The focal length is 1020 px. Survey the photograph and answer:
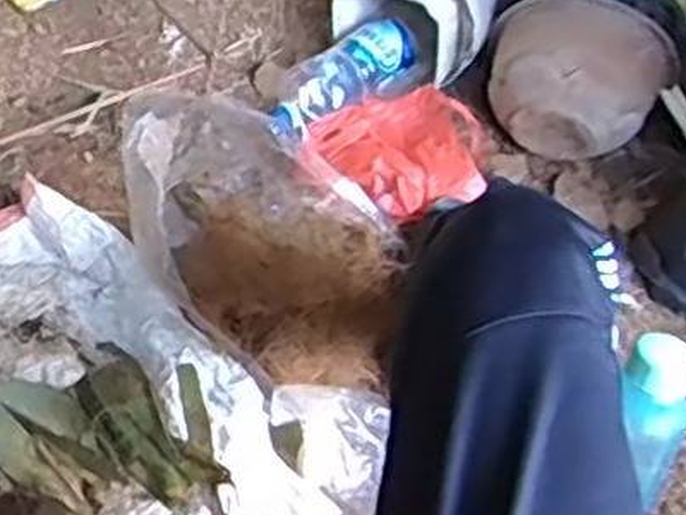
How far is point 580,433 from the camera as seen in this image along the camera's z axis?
1.789 ft

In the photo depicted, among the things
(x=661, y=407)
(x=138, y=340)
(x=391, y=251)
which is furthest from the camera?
(x=391, y=251)

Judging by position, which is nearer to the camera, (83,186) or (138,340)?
(138,340)

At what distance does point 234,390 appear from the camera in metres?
0.974

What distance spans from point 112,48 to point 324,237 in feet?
1.750

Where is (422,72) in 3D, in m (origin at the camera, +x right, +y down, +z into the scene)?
(0.100, -0.240, 1.354)

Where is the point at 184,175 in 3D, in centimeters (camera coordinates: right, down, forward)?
(-18.7, -9.6, 119.7)

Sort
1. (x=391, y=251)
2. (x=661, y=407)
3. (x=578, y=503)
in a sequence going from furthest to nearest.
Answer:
1. (x=391, y=251)
2. (x=661, y=407)
3. (x=578, y=503)

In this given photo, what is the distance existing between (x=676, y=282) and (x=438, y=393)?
2.269 ft

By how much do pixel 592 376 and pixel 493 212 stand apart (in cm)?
10.2

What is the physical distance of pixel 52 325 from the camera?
1.032 meters

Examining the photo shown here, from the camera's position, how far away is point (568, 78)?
4.036 feet

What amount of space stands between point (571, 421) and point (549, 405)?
15 millimetres

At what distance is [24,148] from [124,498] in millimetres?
482

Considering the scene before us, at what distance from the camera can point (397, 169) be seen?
1236 mm

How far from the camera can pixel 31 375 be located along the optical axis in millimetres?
972

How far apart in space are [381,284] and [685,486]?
0.339 meters

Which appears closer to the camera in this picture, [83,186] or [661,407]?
[661,407]

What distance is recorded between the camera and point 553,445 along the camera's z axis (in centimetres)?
52.9

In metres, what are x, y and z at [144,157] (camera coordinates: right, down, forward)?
(-0.193, -0.098, 0.984)

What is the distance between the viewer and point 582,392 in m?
0.558

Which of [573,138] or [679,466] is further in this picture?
[573,138]

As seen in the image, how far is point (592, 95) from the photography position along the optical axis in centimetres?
124.3
